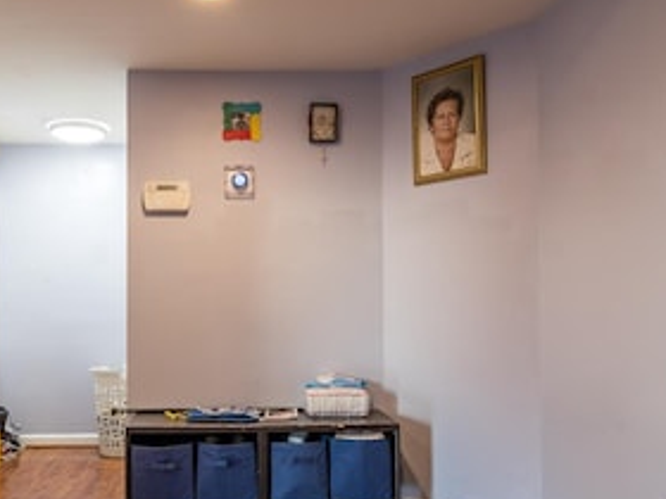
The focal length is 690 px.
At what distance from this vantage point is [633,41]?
2338mm

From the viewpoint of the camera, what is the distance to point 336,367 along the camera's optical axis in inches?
135

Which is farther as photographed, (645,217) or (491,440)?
(491,440)

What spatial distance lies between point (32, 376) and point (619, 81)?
13.0 ft

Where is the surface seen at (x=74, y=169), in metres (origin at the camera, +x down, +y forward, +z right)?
(-0.56, 4.73, -1.84)

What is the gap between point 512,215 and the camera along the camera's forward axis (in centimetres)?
302

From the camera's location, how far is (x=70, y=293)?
466cm

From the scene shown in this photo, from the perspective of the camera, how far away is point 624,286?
2.36m

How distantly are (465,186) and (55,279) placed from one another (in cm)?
297

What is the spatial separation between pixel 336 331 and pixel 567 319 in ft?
3.71

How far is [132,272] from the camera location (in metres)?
3.29

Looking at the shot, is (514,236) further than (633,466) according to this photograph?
Yes

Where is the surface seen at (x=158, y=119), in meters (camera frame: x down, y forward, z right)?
(-0.64, 3.36, -0.87)

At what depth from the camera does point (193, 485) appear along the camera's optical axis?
9.40 feet

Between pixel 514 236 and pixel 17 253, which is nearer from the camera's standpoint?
pixel 514 236

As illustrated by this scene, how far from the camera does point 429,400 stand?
10.7 ft

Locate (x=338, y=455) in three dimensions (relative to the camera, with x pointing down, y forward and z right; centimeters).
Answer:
(90, 298, 1)

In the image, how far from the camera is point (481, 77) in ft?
10.3

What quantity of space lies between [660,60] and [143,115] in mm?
2202

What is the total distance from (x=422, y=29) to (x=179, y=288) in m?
1.61

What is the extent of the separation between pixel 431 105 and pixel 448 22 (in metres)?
0.44

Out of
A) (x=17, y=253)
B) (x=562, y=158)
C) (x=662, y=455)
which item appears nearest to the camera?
(x=662, y=455)

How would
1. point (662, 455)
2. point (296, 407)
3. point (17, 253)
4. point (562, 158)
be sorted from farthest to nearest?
point (17, 253), point (296, 407), point (562, 158), point (662, 455)
